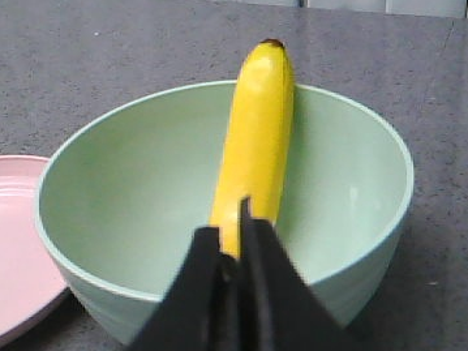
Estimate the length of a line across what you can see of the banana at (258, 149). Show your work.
True size ≈ 3.8 cm
Edge pixels: (225, 143), (286, 154)
Size in the image = √((286 − 225)² + (154 − 143)²) = 62 px
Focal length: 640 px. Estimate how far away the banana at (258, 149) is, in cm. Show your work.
Distance from the camera = focal length × true size / size in the image = 640 × 3.8 / 62 = 39.2 cm
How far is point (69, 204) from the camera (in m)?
0.364
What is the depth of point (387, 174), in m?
0.353
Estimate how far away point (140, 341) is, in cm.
7.8
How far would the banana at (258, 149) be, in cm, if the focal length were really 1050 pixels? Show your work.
Distance from the camera = focal length × true size / size in the image = 1050 × 3.8 / 62 = 64.4 cm
